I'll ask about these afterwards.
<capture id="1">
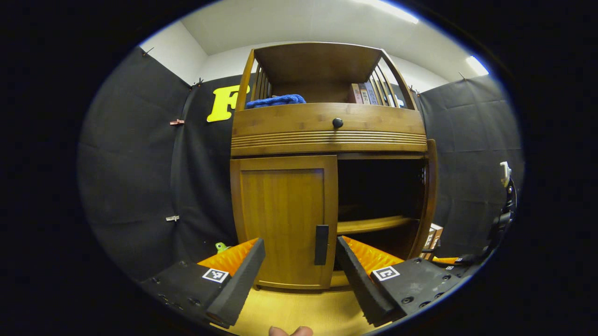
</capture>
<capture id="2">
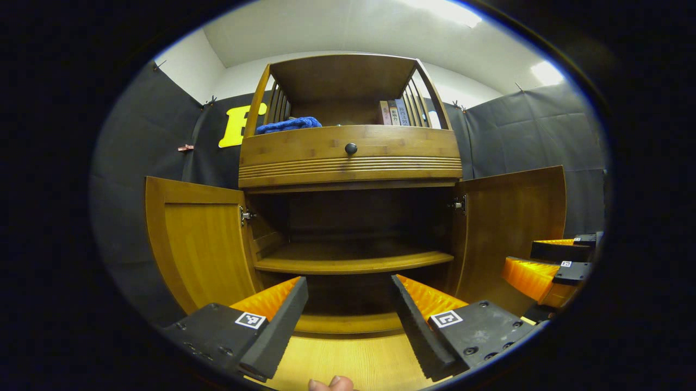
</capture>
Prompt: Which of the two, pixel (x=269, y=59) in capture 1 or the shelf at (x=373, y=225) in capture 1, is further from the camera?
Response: pixel (x=269, y=59) in capture 1

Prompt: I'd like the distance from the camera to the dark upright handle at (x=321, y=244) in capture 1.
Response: Approximately 324 mm.

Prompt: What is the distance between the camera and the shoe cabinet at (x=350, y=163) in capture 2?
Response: About 380 mm from the camera.

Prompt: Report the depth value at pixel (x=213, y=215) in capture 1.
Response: Maybe 832 mm.

